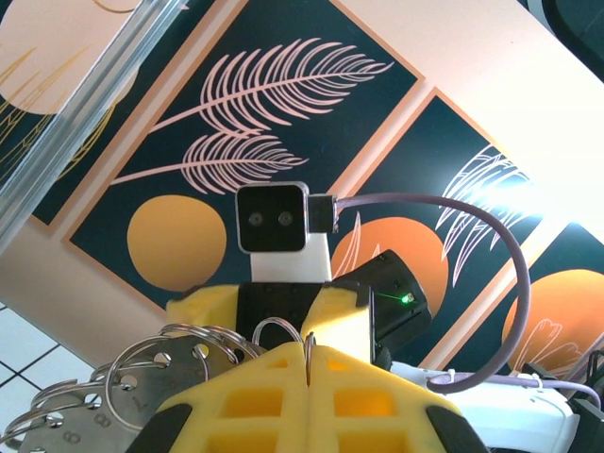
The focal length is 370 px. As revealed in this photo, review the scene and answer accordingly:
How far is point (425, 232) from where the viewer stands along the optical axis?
2.253 ft

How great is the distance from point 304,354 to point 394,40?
0.679m

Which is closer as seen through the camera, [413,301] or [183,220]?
[413,301]

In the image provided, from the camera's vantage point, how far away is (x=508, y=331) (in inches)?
28.26

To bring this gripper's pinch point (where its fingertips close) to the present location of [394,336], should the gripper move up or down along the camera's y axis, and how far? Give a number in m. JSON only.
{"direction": "down", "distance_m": 0.051}

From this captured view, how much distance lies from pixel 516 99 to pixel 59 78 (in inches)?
29.60

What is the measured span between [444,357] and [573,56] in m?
0.592

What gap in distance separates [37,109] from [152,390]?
0.587m

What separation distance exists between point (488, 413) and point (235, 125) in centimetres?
54.9

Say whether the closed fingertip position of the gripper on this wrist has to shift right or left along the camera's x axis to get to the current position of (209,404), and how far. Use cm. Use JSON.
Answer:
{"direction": "left", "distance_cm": 1.7}

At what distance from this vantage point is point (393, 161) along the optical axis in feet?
2.191

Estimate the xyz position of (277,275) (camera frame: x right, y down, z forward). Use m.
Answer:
(-0.014, 0.029, 0.232)

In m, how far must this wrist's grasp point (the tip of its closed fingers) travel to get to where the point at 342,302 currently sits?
0.076

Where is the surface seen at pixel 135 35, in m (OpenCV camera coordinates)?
(-0.266, -0.313, 0.598)

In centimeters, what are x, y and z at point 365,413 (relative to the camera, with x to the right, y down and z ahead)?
(1.3, 3.7, 7.3)

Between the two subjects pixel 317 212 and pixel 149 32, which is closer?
pixel 317 212

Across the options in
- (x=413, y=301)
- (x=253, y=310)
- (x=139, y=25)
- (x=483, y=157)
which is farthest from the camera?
(x=483, y=157)

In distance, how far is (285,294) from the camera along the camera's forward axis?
0.218 m

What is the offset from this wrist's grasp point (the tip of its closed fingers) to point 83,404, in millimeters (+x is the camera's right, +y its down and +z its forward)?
(-82, 31, 43)

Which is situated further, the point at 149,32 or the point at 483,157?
the point at 483,157

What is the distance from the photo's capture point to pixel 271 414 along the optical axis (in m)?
0.072

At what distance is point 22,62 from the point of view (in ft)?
1.555

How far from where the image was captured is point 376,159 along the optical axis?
0.666 meters

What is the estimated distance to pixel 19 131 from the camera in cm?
55.3

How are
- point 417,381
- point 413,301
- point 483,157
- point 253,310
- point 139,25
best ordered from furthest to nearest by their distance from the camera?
point 483,157 → point 139,25 → point 417,381 → point 413,301 → point 253,310

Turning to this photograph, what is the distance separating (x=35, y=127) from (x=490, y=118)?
0.760 m

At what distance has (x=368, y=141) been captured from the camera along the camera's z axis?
66.2cm
